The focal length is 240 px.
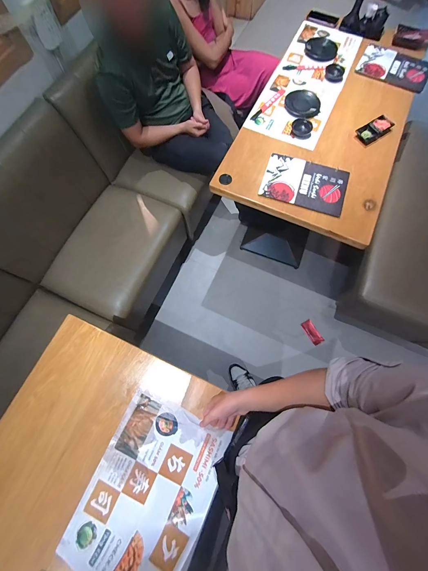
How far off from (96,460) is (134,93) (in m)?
1.24

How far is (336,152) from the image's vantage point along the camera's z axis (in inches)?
35.24

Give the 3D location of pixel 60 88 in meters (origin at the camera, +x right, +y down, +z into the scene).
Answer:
(-0.560, -0.719, 0.891)

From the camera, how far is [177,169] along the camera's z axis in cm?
117.9

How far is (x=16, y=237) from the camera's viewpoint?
36.81 inches

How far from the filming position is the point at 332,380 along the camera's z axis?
0.41 m

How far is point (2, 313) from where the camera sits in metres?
0.99

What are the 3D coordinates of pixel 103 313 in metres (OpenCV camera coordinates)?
(-0.481, 0.122, 1.068)

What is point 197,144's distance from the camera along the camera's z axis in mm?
1123

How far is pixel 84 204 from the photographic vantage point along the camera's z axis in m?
1.15

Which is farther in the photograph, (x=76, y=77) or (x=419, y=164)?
(x=419, y=164)

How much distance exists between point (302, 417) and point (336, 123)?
1.06 meters

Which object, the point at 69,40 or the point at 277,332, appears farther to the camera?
the point at 277,332

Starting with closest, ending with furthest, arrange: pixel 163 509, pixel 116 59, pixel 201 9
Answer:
pixel 163 509 < pixel 116 59 < pixel 201 9

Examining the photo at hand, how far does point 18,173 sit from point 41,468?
94.5 centimetres

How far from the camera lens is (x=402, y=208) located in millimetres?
1241

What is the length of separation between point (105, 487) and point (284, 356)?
98.1 cm

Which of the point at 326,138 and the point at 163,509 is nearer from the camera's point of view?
the point at 163,509

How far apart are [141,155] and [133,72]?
1.076 ft

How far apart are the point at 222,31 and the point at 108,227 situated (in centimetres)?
112.6

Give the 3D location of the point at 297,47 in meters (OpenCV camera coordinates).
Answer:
(0.362, -1.034, 1.063)

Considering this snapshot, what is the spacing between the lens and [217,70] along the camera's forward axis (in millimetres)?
1254

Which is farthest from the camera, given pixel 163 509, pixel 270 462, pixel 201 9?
pixel 201 9
